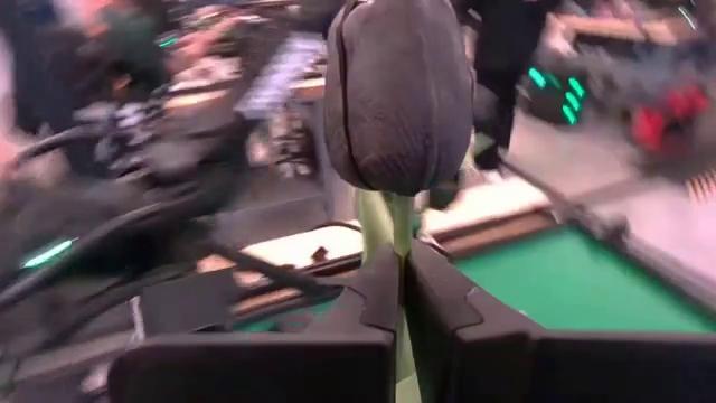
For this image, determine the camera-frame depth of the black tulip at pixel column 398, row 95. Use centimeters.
8.2 centimeters.
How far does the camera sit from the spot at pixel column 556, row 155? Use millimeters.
2885 millimeters.
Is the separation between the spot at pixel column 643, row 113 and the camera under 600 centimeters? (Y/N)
Y.
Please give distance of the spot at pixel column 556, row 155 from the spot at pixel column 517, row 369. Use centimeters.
327.4 centimeters.
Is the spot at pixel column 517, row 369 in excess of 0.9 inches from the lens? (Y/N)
Y.
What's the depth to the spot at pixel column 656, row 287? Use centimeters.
57.4 centimeters.
